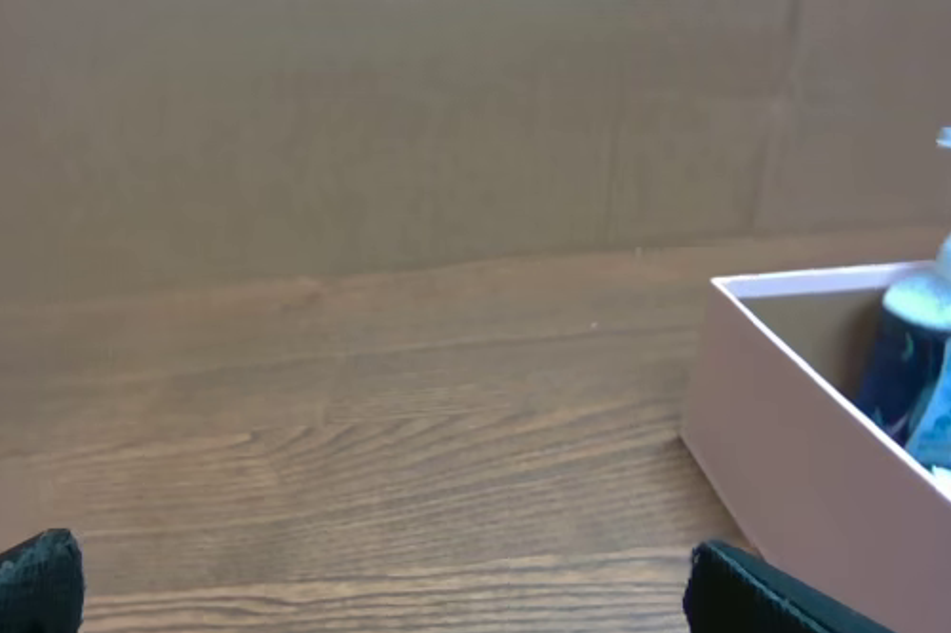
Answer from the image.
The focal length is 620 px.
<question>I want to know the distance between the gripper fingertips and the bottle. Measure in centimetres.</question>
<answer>32.6 centimeters from the fingertips.</answer>
